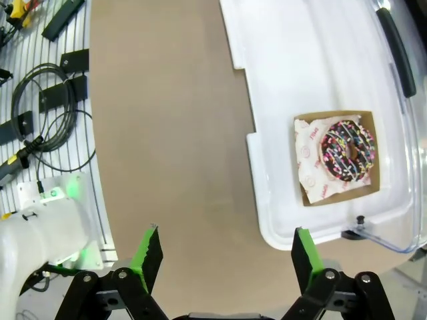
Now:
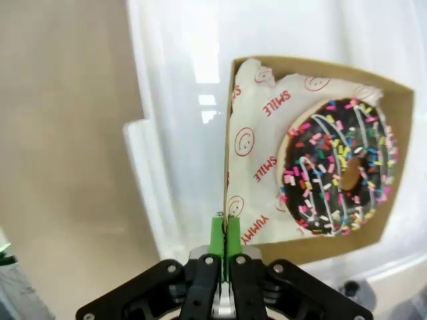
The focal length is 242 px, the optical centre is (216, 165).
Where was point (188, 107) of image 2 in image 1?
[271, 131]
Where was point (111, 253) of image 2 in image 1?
[218, 222]
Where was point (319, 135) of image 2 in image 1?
[330, 138]
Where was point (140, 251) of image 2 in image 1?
[239, 217]
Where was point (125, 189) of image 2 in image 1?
[236, 176]
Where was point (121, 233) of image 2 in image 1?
[229, 205]
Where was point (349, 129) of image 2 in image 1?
[341, 132]
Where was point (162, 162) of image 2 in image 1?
[263, 156]
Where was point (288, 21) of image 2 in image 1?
[311, 92]
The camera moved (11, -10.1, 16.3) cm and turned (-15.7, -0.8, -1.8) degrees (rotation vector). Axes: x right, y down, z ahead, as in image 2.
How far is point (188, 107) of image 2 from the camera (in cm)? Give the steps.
In image 1: (271, 131)
Lens distortion: small
Without the rotation = (271, 131) rotated by (15.7, 0.8, 1.8) degrees = (281, 61)
Parallax in x = 281 - 188 = 93 px
Pixels from centre = 281 - 216 = 65 px
Depth = (focal length · move right - pixels from centre · move ahead) / parallax = (242 · 11 - 65 · 16.3) / 93 = (2662 - 1059.5) / 93 = 1602.5 / 93 = 17.2 cm
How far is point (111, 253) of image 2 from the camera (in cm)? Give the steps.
In image 1: (218, 222)
Lens distortion: too large to triangulate
Depth by eye ≈ 21.1 cm
